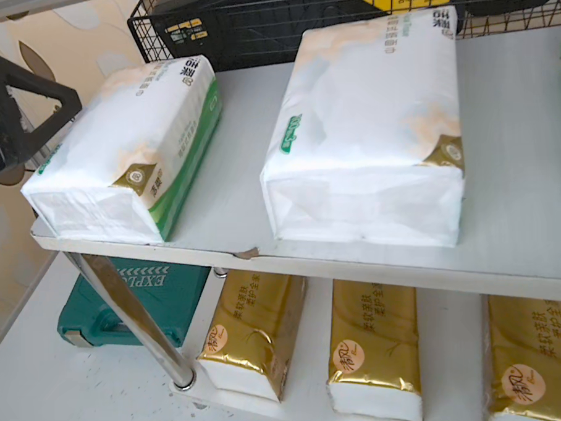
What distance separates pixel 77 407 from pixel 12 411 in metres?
0.120

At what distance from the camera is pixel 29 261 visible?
0.838 meters

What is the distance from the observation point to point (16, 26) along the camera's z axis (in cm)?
58.2

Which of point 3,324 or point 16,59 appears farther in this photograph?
point 3,324

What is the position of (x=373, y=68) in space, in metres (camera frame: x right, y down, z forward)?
(0.045, -0.067, 0.230)

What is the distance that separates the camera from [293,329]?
504mm

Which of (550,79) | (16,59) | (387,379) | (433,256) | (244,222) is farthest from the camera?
(16,59)

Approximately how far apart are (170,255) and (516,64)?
0.831ft

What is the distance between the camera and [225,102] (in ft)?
1.128

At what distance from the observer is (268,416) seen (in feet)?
1.501

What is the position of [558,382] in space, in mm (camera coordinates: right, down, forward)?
(212, 128, 368)

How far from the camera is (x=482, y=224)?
22.4 cm

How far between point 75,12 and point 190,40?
0.310 metres

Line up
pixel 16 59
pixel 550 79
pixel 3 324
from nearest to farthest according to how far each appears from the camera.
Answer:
pixel 550 79 < pixel 16 59 < pixel 3 324

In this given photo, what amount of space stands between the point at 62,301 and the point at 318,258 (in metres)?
0.661

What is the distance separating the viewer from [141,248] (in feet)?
0.852

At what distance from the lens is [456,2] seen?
315 mm

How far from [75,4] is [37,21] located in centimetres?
8.2

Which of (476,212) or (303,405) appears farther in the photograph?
(303,405)

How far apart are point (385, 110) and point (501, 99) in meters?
0.121

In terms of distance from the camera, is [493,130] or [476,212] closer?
[476,212]

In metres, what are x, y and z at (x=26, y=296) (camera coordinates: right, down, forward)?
(-0.533, 0.169, 0.783)

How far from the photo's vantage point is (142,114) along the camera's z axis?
0.839 ft
